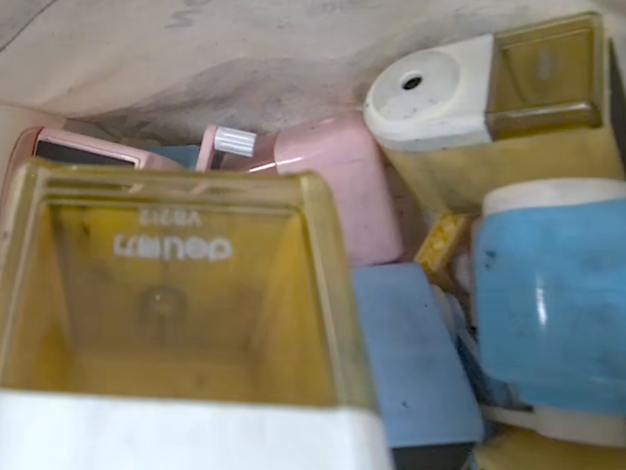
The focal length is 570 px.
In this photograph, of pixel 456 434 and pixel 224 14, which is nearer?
pixel 224 14

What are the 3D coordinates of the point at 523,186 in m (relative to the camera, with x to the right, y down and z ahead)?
(0.070, -0.018, 0.233)

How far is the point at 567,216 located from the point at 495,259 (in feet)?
0.080

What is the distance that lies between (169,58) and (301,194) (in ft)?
0.500

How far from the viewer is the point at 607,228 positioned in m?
0.208

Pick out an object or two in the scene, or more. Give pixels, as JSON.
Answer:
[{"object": "cream-yellow sharpener", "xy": [165, 392]}]

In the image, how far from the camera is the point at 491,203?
238 millimetres

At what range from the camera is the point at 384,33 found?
230mm

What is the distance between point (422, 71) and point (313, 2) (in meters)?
0.060

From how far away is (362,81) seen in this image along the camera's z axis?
25.7cm

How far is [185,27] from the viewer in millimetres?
193

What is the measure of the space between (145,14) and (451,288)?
0.173m

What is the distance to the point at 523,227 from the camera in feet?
0.712

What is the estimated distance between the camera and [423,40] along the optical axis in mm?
239

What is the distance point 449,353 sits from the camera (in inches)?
10.17

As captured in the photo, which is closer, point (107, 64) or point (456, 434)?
point (107, 64)

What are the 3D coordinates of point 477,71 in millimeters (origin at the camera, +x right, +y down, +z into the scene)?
(57, -58, 233)
